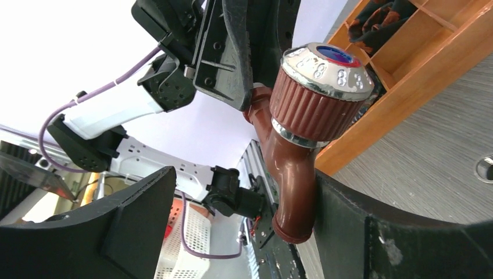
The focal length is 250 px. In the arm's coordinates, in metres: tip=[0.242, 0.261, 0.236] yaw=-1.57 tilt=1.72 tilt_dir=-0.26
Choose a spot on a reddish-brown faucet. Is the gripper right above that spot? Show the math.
Reddish-brown faucet: pixel (300, 113)
Spot straight below the gripper: (464, 276)
Gap right in the image ≈ 0.058 m (measured parallel to the ground, though from here the point appears left of the landing spot)
Gap up in the image ≈ -0.027 m (measured parallel to the ground, though from here the point appears above the landing spot)
Image right, in the arm's axes = (cos(yaw), sin(yaw)) = (cos(-1.57), sin(-1.57)) = (0.001, -1.000)
Image up, in the arm's axes = (-sin(yaw), cos(yaw)) = (1.000, 0.001)
Move = gap right · image right + gap up · image up = 0.058 · (0.001, -1.000) + (-0.027) · (1.000, 0.001) = (-0.027, -0.058) m
Target = tip + move = (0.242, 0.261) + (-0.027, -0.058) = (0.215, 0.203) m
Distance to move = √((-0.027)² + (-0.058)²) = 0.064 m
Lined up (within 0.02 m)? 0.064 ≥ 0.02, so no
